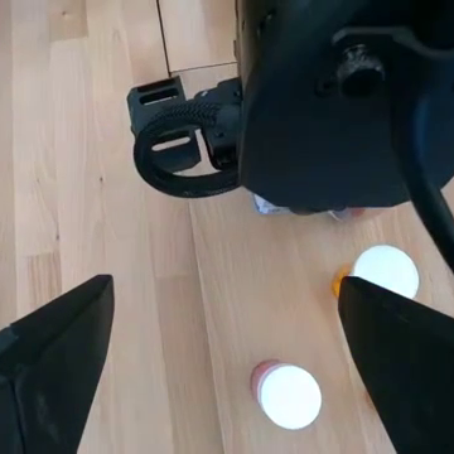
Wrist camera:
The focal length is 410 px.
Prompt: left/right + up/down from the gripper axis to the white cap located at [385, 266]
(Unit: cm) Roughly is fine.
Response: The gripper should go 13 centimeters to the right and 7 centimeters down.

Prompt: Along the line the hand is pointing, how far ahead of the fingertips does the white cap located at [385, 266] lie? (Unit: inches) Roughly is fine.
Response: 7 inches forward.

